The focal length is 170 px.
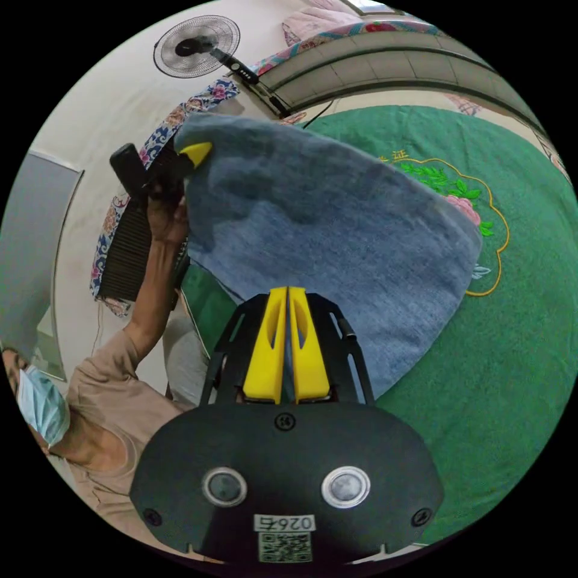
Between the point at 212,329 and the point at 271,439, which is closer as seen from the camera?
the point at 271,439

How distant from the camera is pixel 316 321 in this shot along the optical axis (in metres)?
0.09

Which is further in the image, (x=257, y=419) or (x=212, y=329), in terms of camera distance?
(x=212, y=329)

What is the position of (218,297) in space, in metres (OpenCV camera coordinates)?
(-0.188, 0.016, 0.421)

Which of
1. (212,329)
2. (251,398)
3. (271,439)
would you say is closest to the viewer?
(271,439)

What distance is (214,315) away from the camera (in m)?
0.41

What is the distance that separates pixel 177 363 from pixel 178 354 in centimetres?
2.7

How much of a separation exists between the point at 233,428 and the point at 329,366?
45 millimetres

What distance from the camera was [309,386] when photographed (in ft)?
0.20

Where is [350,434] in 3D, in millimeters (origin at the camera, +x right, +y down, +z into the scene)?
(19, 44, 39)

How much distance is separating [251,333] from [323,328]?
3.7cm

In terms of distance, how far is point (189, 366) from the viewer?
0.40 metres

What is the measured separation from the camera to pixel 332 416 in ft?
0.14

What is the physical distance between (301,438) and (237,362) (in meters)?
0.04

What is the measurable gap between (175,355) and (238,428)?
1.676 feet

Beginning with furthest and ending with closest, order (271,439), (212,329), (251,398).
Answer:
(212,329)
(251,398)
(271,439)

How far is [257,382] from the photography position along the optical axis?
62 millimetres

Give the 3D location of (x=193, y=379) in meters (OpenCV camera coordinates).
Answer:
(-0.266, 0.243, 0.386)

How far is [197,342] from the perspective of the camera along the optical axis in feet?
1.47

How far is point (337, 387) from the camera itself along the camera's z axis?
0.06 m

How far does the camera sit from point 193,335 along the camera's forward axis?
45.2 cm

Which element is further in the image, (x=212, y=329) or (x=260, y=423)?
(x=212, y=329)

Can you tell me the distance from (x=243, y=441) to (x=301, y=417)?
0.064ft
